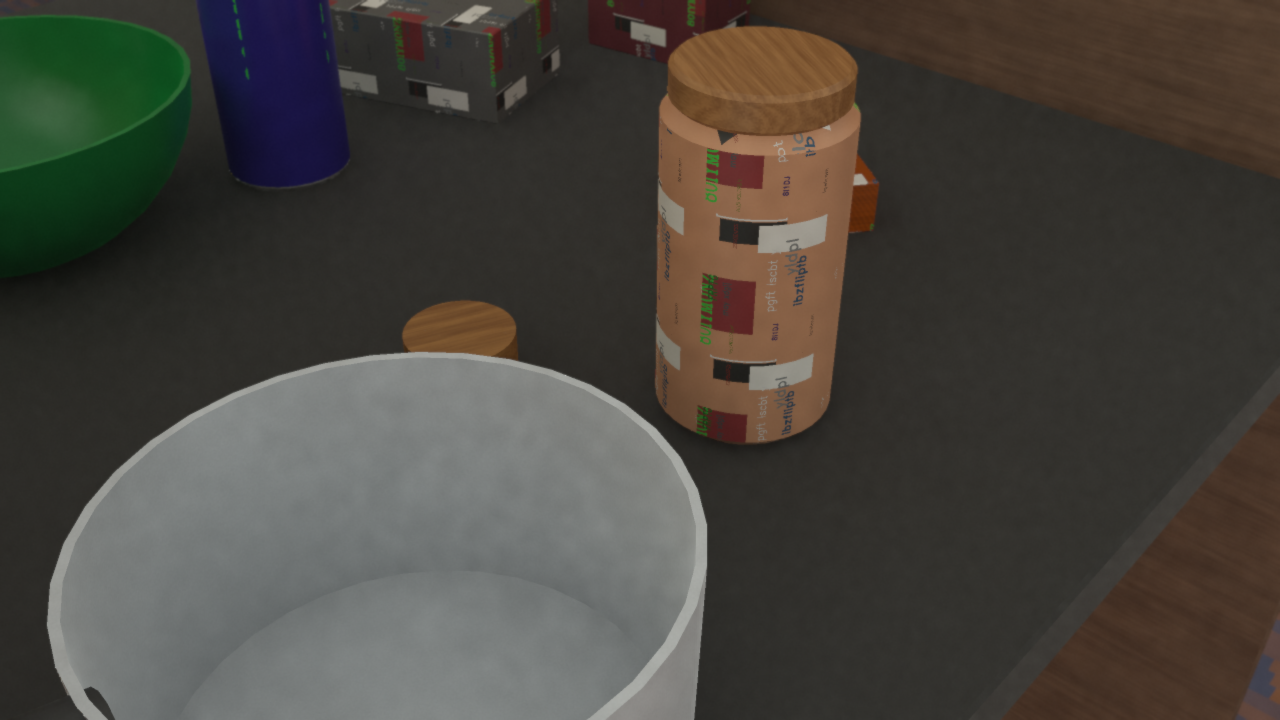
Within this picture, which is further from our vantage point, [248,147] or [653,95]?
[653,95]

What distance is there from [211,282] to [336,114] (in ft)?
0.41

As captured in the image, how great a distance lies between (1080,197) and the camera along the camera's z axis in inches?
27.62

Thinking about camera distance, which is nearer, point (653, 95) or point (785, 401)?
point (785, 401)

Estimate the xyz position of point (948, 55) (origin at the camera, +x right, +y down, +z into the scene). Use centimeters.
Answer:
(20.2, -19.9, 84.8)

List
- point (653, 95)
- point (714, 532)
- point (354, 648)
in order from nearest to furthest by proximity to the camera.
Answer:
point (354, 648), point (714, 532), point (653, 95)

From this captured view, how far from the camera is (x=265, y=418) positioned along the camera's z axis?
40.3 cm

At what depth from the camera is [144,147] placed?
595 mm

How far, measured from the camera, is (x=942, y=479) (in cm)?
51.0

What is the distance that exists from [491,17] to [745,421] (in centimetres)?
36.1

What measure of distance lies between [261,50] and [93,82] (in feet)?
0.40

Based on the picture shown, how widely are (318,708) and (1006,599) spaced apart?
0.24 metres

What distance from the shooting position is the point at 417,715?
40.9 centimetres

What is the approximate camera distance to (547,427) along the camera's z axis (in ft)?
1.36

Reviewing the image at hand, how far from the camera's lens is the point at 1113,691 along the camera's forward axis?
987 mm

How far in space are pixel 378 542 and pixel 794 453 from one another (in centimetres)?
17.1

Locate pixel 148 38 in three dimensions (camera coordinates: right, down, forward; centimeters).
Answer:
(-25.9, -16.9, 68.2)

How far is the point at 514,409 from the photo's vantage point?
417 mm

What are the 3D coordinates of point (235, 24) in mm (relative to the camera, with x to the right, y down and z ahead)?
(-201, -167, 645)

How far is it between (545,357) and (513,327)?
0.142ft

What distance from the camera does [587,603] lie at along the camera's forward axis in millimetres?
447

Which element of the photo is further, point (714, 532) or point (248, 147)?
point (248, 147)

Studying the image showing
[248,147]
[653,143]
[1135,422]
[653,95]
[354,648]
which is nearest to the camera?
[354,648]
